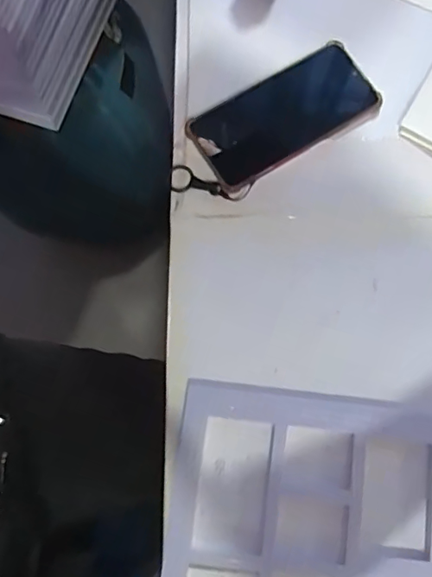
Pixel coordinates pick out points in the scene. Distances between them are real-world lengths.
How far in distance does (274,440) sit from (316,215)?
0.20 meters

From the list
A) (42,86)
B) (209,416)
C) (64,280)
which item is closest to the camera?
(209,416)

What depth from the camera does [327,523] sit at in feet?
1.22

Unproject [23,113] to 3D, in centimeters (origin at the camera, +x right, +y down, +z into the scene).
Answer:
(-24.4, -22.2, 70.1)

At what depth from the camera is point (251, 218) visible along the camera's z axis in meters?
0.45

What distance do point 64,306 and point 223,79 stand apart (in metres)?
0.76

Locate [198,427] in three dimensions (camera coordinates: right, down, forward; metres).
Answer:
(-0.012, 0.115, 0.400)

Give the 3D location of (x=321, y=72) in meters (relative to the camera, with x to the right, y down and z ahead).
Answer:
(0.100, -0.195, 0.471)

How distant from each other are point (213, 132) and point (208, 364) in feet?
0.67

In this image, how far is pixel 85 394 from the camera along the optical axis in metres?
0.49

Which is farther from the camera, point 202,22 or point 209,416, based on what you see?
point 202,22

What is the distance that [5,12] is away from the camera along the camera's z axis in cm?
54.5

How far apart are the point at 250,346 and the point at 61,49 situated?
450 millimetres

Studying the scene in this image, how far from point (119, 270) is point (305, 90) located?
74.5 cm

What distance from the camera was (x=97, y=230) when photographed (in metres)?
1.07

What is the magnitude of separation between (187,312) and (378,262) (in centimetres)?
17.4

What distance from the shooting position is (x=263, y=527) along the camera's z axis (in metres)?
0.38

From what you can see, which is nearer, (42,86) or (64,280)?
(42,86)

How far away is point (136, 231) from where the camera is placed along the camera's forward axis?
1053 mm

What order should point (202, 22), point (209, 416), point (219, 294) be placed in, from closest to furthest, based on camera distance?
point (209, 416) → point (219, 294) → point (202, 22)

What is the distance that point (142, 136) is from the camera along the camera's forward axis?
0.89 meters

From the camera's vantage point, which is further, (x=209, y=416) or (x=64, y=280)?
(x=64, y=280)

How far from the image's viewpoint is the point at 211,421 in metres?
0.40
